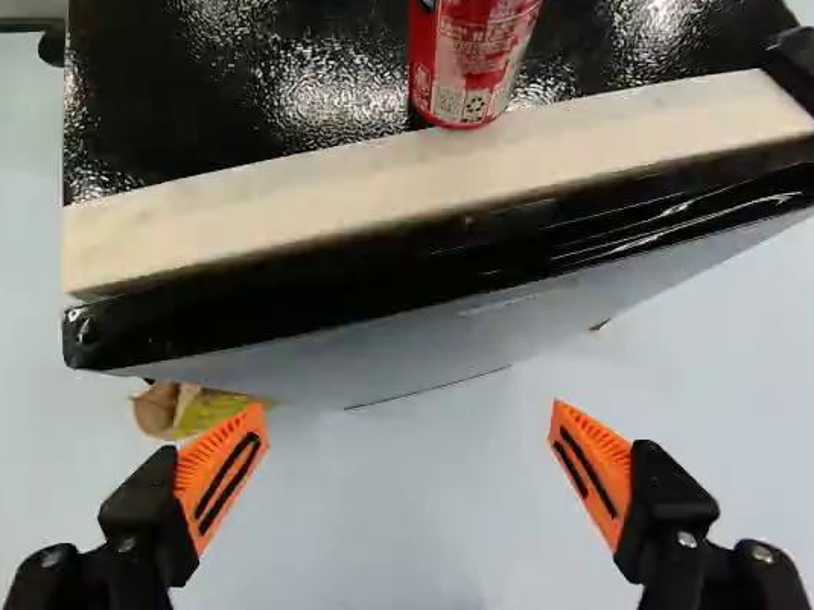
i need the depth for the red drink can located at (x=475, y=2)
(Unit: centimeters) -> Approximately 13.9 centimeters.
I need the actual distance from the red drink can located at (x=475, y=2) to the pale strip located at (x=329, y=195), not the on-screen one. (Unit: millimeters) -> Approximately 102 millimeters.
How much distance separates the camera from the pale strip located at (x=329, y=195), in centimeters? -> Approximately 19.2 centimeters.
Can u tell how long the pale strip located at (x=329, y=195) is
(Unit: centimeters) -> Approximately 41.9 centimeters.
